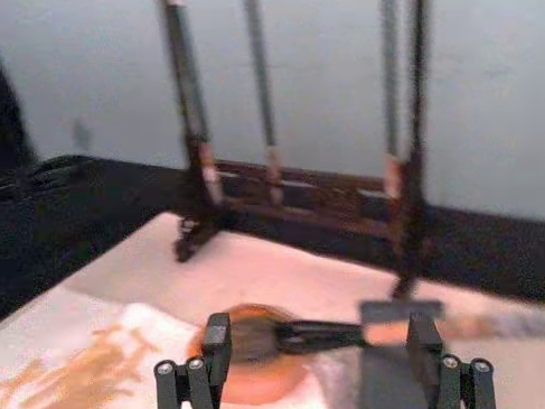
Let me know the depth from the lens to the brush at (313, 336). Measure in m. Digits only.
0.348
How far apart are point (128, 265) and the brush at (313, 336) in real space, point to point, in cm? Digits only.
27.5
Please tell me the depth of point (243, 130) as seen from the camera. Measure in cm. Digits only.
67.1
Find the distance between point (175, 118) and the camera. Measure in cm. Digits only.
73.8
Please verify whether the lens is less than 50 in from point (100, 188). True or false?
True
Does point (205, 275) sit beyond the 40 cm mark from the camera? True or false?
True
